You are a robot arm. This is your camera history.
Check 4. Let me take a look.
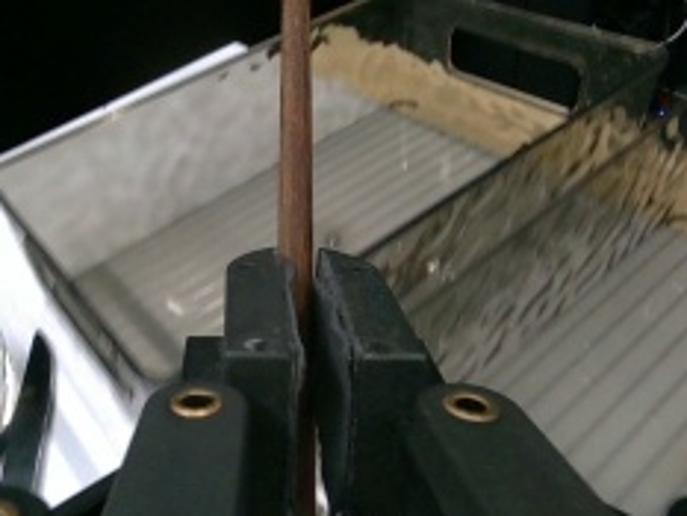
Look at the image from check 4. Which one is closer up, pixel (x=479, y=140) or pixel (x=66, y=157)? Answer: pixel (x=66, y=157)
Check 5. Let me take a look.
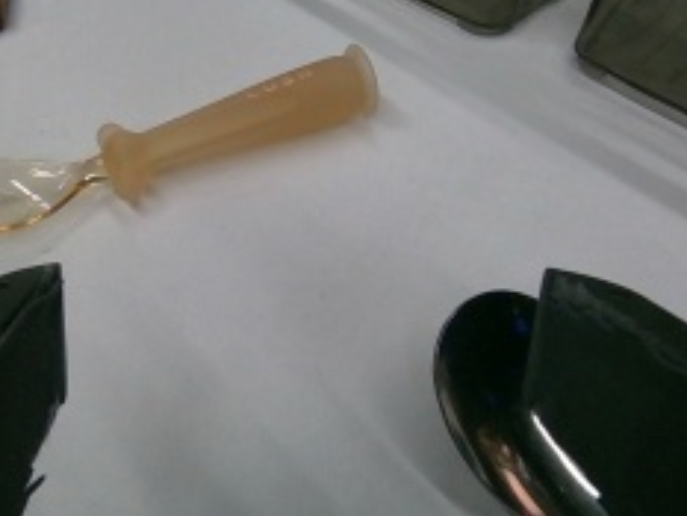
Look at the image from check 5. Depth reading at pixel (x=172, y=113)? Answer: 19.2 cm
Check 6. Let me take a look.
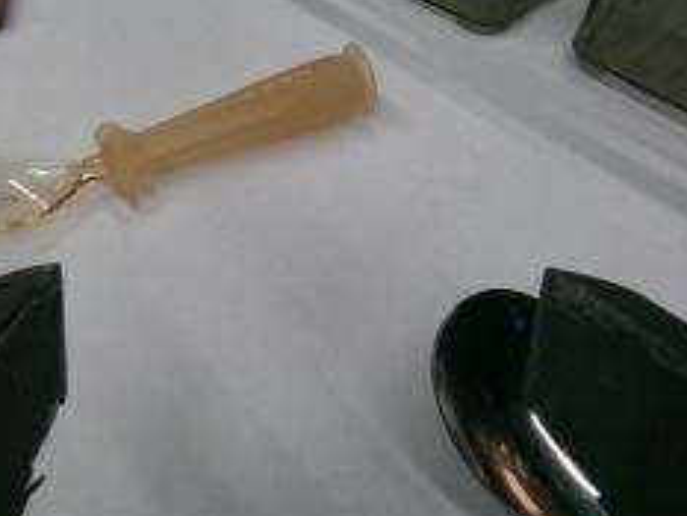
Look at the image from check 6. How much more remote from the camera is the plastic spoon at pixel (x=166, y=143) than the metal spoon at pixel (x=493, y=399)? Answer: 4.8 cm
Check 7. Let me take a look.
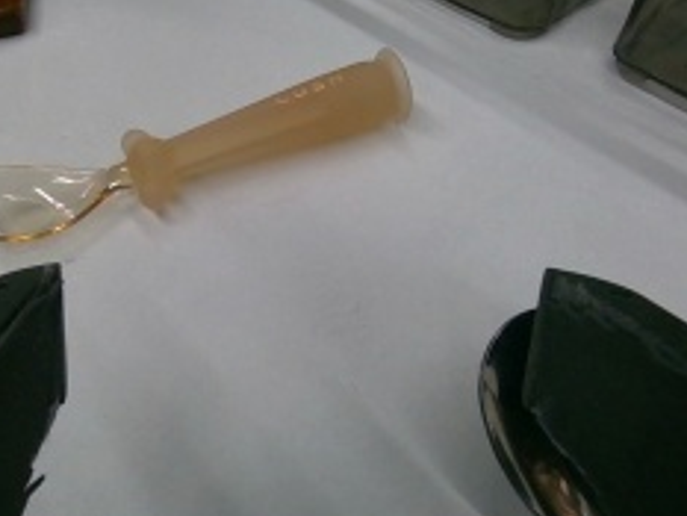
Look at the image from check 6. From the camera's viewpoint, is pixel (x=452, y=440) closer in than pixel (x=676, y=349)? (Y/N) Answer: N
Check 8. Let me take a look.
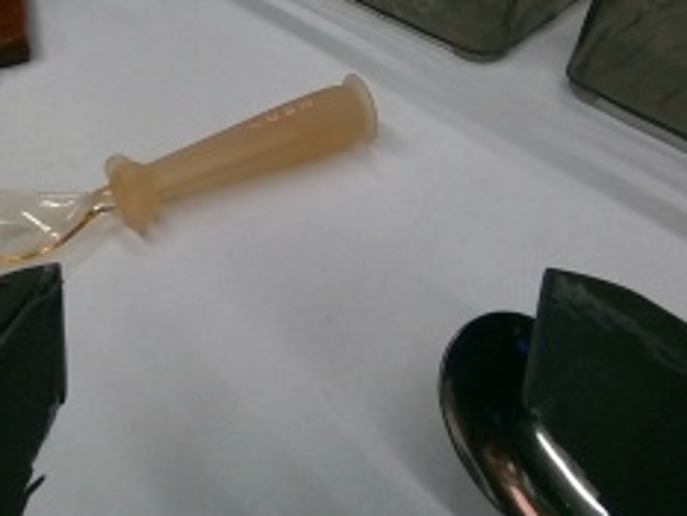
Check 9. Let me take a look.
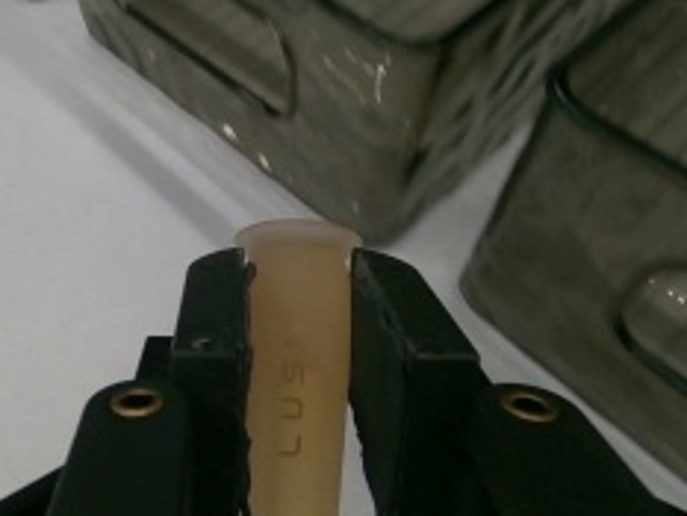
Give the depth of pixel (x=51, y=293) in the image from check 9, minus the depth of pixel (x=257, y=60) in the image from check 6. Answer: -3.1 cm
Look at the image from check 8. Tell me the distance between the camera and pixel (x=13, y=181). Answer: 18.6 cm
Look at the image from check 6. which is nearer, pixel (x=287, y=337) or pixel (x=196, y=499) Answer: pixel (x=196, y=499)
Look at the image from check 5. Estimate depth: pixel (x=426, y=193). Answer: 17.7 cm
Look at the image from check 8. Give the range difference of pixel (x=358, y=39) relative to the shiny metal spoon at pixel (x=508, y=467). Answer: 11.2 cm
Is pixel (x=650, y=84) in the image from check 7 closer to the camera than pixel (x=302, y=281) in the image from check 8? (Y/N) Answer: N
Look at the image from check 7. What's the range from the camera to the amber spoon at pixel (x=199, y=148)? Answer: 16.8 cm
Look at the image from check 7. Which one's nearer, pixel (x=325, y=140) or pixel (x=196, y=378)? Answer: pixel (x=196, y=378)
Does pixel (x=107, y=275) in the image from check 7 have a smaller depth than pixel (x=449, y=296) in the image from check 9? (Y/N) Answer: Y
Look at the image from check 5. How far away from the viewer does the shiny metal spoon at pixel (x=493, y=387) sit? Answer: 12.4 cm
